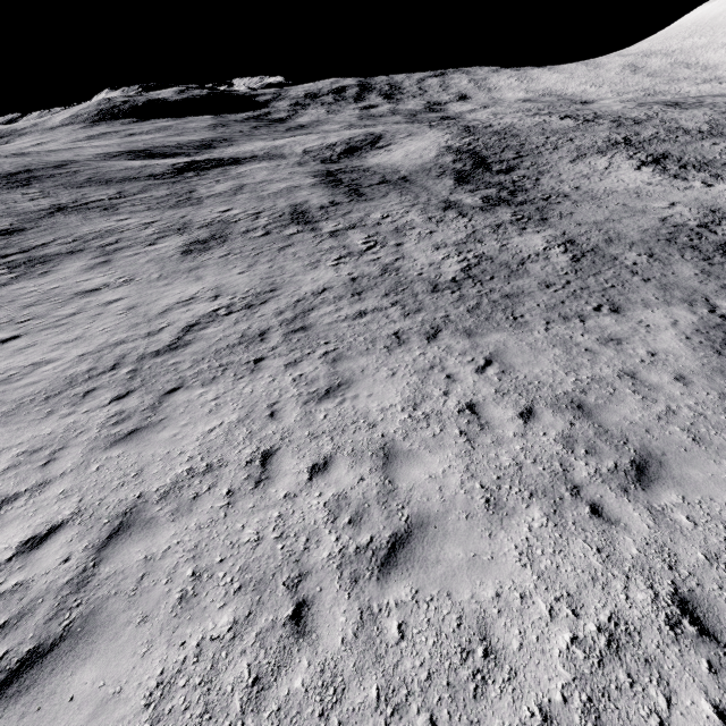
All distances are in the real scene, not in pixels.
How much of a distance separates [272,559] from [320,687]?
1.54 m

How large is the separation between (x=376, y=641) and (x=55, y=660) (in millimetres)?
3351

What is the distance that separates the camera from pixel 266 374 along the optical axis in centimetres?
927

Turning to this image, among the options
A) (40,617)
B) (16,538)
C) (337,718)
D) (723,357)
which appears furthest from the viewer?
(723,357)

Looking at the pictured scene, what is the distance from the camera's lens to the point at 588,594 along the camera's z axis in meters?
3.99

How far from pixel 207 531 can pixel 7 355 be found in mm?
11288

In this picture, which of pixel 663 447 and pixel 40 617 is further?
pixel 663 447

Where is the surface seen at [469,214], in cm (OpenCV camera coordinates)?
(746, -1041, 2553)

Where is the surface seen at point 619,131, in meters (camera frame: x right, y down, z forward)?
(35.37, -31.93, 49.97)

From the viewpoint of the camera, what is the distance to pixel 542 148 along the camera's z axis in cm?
4584

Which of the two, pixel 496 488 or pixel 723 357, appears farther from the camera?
pixel 723 357

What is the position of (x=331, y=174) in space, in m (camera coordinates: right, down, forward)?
(-3.49, -21.12, 40.59)

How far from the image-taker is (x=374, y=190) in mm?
33688

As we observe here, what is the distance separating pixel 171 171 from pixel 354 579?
5435 centimetres

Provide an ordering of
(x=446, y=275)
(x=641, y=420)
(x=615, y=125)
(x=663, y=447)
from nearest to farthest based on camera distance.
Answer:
(x=663, y=447)
(x=641, y=420)
(x=446, y=275)
(x=615, y=125)

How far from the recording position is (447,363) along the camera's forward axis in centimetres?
924

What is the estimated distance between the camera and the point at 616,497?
17.1ft

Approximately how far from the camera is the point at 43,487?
20.2 feet

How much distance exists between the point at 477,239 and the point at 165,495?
65.7 ft

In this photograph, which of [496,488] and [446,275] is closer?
[496,488]

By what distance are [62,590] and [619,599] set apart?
6.49 metres

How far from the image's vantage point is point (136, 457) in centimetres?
665

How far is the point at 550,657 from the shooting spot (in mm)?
3496
